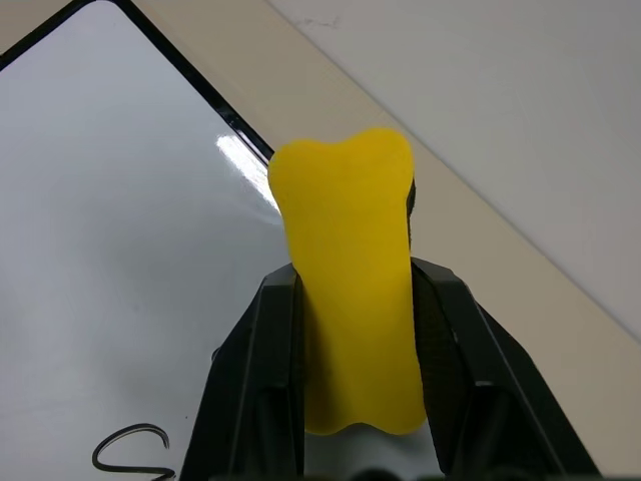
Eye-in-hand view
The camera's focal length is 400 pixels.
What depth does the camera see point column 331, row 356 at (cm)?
Estimated at 8.6 cm.
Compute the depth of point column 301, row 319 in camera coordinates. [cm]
About 8.0 cm.
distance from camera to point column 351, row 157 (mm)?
Its depth is about 86 mm.
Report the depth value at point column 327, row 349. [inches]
Approximately 3.4 in.
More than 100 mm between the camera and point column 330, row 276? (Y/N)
N.
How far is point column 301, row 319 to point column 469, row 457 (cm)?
Looks like 3.8 cm.
